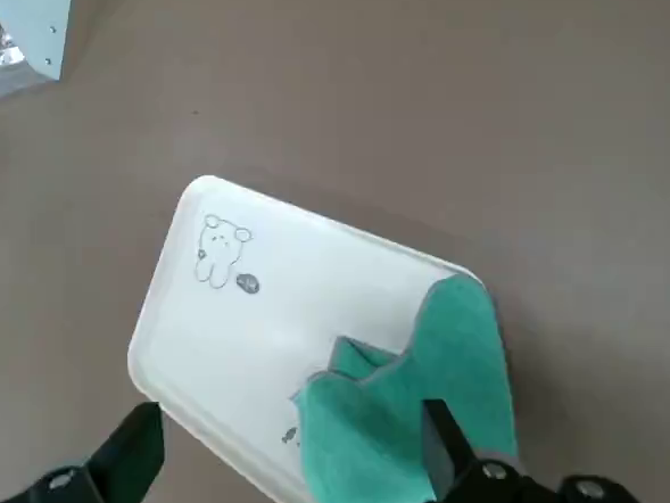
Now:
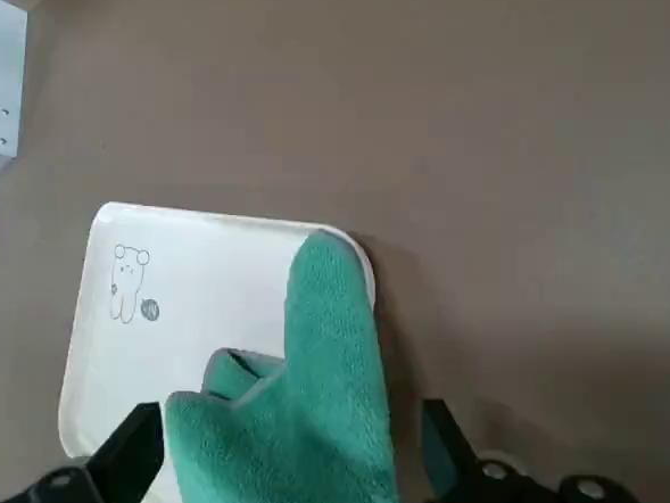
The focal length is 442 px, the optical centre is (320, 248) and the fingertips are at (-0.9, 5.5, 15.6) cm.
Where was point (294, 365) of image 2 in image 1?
[431, 367]
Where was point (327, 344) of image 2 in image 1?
[469, 360]
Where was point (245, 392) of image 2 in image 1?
[368, 375]
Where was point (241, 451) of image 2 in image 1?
[371, 417]
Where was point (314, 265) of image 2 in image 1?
[460, 302]
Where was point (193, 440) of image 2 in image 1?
[333, 406]
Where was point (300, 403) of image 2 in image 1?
[432, 395]
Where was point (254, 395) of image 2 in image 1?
[378, 379]
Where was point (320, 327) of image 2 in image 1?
[463, 346]
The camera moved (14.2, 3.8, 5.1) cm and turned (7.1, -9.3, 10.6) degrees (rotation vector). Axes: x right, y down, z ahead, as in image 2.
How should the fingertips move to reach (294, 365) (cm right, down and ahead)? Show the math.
Same point in image 1: (431, 367)
Lens distortion: small
Without the rotation = (431, 367) rotated by (-7.1, 9.3, -10.6) degrees = (546, 405)
Shift in x = 546 - 294 = 252 px
Pixels from centre = 546 - 320 = 226 px
Depth = (focal length * move right - pixels from centre * move ahead) / shift = (442 * 14.2 - 226 * 5.1) / 252 = (6276.4 - 1152.6) / 252 = 5123.8 / 252 = 20.3 cm
Right of the camera = (x - centre x) * depth / focal length = (294 - 320) * 20.3 / 442 = -1.2 cm
Down from the camera = (y - centre y) * depth / focal length = (365 - 248) * 20.3 / 442 = 5.4 cm
From the fingertips = (right, down, depth) - fingertips = (-1.2, 5.4, 20.3) - (-0.9, 5.5, 15.6) = (-0.3, -0.1, 4.7) cm
Between the fingers? no
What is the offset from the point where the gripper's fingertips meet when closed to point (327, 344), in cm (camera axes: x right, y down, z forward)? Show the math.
Same point in image 1: (469, 360)
Lens distortion: small
Without the rotation = (469, 360) rotated by (-7.1, 9.3, -10.6) degrees = (588, 391)
Shift in x = 588 - 327 = 261 px
Pixels from centre = 588 - 320 = 268 px
Depth = (focal length * move right - pixels from centre * move ahead) / shift = (442 * 14.2 - 268 * 5.1) / 261 = (6276.4 - 1366.8) / 261 = 4909.6 / 261 = 18.8 cm
Right of the camera = (x - centre x) * depth / focal length = (327 - 320) * 18.8 / 442 = 0.3 cm
Down from the camera = (y - centre y) * depth / focal length = (344 - 248) * 18.8 / 442 = 4.1 cm
From the fingertips = (right, down, depth) - fingertips = (0.3, 4.1, 18.8) - (-0.9, 5.5, 15.6) = (1.2, -1.4, 3.2) cm
Between the fingers? no
